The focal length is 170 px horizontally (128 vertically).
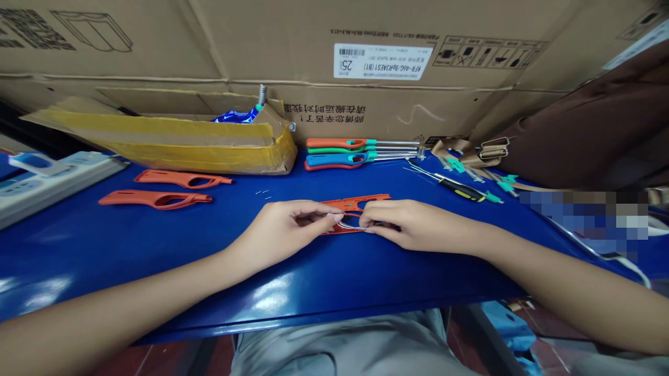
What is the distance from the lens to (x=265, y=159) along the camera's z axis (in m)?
0.279

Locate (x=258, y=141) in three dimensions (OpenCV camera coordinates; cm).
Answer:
(-11.9, -9.0, 24.3)

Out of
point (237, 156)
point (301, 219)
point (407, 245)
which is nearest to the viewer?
point (407, 245)

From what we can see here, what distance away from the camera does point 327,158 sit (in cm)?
33.8

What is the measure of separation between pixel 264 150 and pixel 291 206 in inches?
5.59

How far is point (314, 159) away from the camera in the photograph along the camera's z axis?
33.3 centimetres

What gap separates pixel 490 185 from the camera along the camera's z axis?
14.15 inches

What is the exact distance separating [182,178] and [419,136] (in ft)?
1.681

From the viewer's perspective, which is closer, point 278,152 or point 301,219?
point 301,219

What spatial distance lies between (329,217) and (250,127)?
18.7 cm

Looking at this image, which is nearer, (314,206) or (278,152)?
(314,206)

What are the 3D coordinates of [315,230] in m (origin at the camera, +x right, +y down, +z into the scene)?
(-0.029, 0.065, 0.196)

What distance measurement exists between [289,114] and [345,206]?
0.845ft

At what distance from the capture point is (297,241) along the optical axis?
0.593ft

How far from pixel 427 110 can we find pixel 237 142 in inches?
14.30

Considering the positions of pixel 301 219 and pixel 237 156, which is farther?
pixel 237 156

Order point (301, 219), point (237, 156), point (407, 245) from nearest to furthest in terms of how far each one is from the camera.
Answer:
point (407, 245) < point (301, 219) < point (237, 156)

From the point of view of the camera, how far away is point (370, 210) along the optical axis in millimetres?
220

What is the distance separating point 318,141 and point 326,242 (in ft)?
0.849

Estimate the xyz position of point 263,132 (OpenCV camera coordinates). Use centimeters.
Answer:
(-10.5, -10.1, 22.9)

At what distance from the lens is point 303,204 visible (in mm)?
199

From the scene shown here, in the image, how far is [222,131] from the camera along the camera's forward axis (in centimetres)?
22.4

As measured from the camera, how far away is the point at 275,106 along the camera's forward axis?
0.914 feet
